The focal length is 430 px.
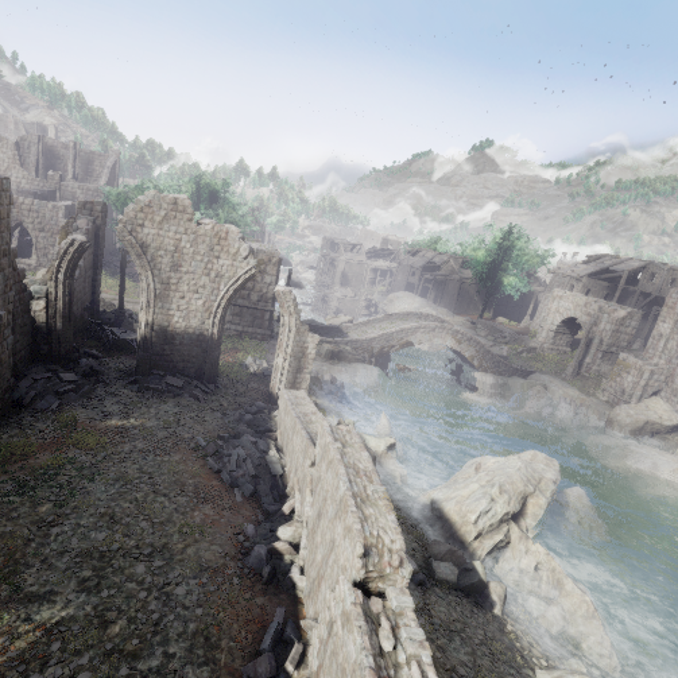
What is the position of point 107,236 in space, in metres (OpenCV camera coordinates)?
(-31.30, -13.65, 56.75)

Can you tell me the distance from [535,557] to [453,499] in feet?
9.54

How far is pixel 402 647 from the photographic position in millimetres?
5066

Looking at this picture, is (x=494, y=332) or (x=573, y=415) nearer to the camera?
(x=573, y=415)

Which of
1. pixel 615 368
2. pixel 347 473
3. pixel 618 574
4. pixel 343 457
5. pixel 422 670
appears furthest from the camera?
pixel 615 368

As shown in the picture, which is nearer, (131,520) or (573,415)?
(131,520)

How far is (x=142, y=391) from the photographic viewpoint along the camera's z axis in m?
16.6

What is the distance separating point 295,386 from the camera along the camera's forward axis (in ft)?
65.9

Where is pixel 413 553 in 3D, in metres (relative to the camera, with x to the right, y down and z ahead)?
(2.09, 6.19, 12.29)

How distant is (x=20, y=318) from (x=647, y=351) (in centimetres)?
4042

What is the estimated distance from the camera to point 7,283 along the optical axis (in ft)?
40.5

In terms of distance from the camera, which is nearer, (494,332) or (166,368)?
(166,368)

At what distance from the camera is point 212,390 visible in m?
18.5

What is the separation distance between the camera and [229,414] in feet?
54.9

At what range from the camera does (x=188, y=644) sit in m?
6.87

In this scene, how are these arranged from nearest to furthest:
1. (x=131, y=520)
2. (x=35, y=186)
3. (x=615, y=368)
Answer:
(x=131, y=520) < (x=615, y=368) < (x=35, y=186)

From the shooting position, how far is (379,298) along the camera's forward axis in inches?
3111

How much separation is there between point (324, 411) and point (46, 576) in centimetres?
1504

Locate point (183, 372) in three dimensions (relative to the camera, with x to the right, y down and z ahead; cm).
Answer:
(-679, 150, 1834)

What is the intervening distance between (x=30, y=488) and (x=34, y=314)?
8682mm

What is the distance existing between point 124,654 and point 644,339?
5786 cm

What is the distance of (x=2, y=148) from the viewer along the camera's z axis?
154 ft

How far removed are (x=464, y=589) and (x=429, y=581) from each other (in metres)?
1.17
